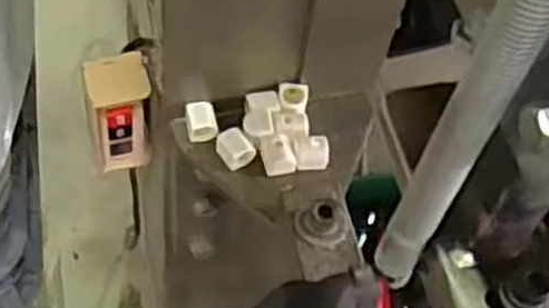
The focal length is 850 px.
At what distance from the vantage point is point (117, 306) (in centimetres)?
139.3

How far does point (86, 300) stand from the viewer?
54.86 inches

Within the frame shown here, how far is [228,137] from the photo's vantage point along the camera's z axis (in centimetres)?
60.6

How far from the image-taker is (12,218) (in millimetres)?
665

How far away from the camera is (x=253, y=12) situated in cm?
56.4

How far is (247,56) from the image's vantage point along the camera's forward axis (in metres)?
0.612

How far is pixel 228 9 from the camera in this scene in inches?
21.59

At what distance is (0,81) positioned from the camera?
1.781 ft
